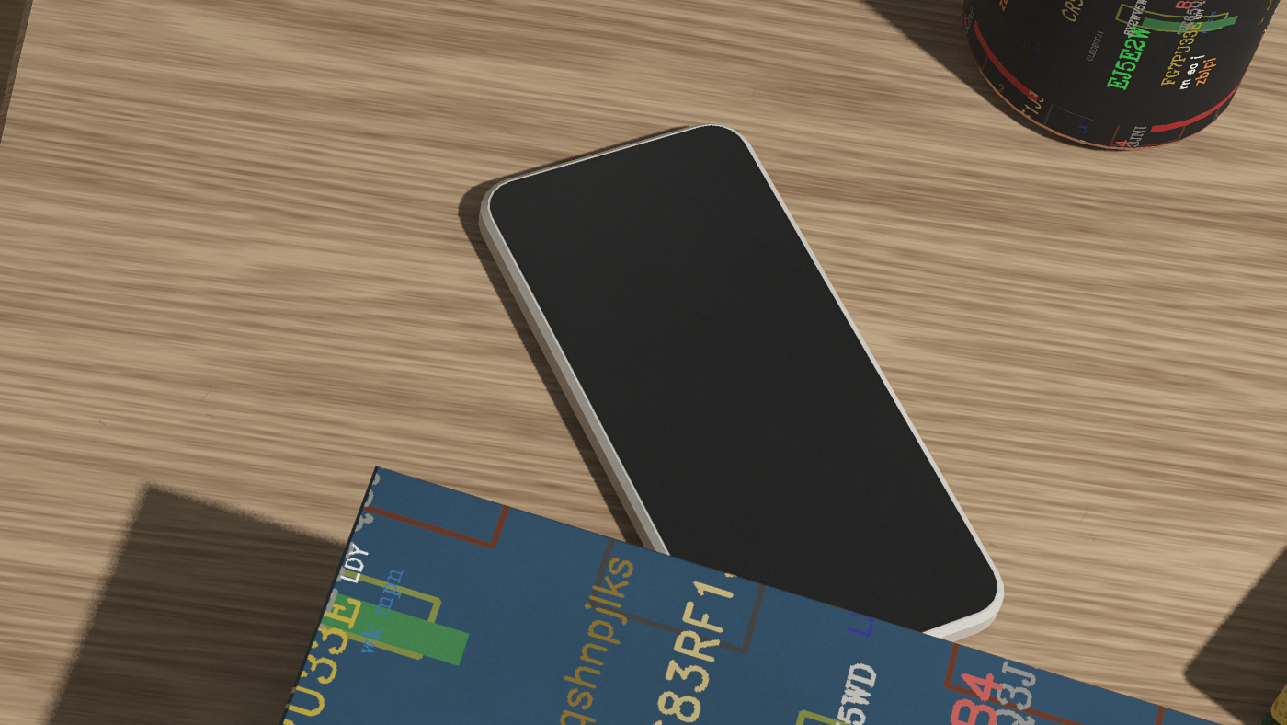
the spot at pixel <1226, 280> depth estimate:
31 inches.
measured depth of the phone at <733, 382>:
29 inches.
distant one of the spot at pixel <957, 695>, the spot at pixel <1183, 129>:
The spot at pixel <1183, 129>.
depth reading for the spot at pixel <693, 315>:
30 inches.
farther one between the spot at pixel <731, 722> and the spot at pixel <723, 55>:
The spot at pixel <723, 55>.
measured depth of the spot at pixel <662, 121>:
31 inches.
3D distance between the spot at pixel <731, 722> and the phone at <733, 382>:
5 inches.
